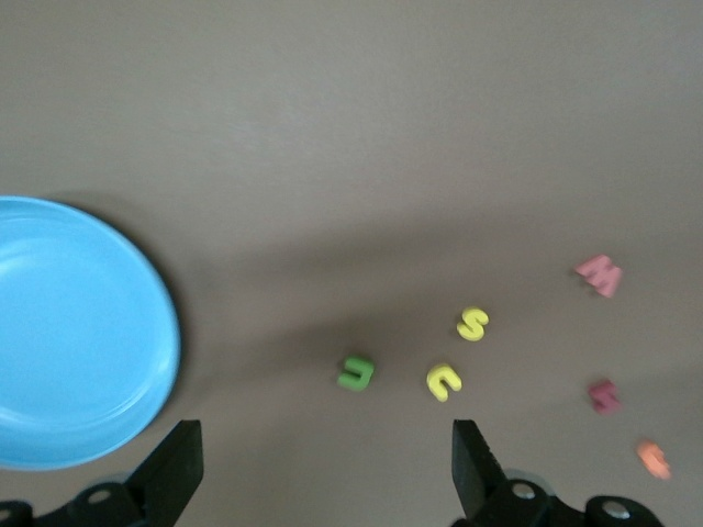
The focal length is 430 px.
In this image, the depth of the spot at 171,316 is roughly 29.6 cm.
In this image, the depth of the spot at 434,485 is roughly 37.1 cm.
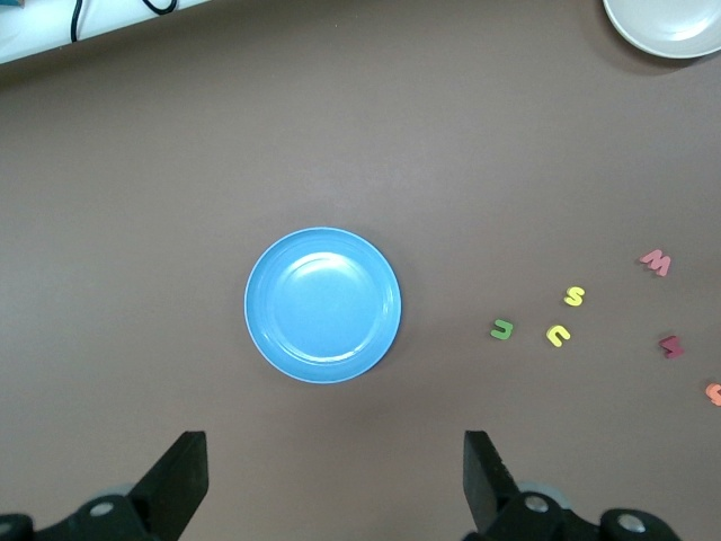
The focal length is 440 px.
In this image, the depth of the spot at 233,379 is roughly 58.5 cm.
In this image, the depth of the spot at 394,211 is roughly 56.3 cm.
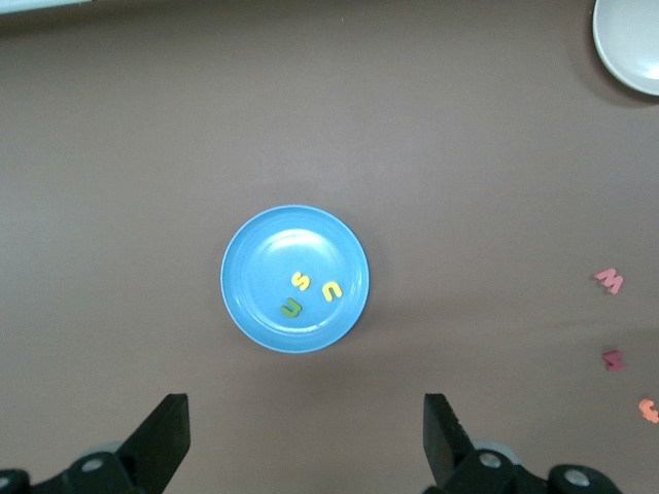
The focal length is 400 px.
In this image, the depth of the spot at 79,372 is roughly 57.3 cm.
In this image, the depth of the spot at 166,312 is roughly 56.5 cm.
